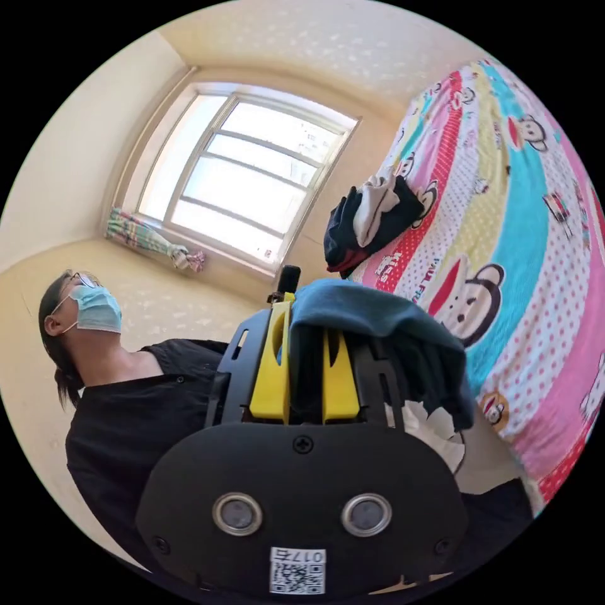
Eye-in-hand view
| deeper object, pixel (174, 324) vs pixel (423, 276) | pixel (174, 324) |
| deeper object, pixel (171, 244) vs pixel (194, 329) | pixel (171, 244) |
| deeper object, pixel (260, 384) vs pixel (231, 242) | pixel (231, 242) |
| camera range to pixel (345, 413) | 5.9 centimeters |
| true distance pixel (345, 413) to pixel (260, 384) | 3.6 centimeters |
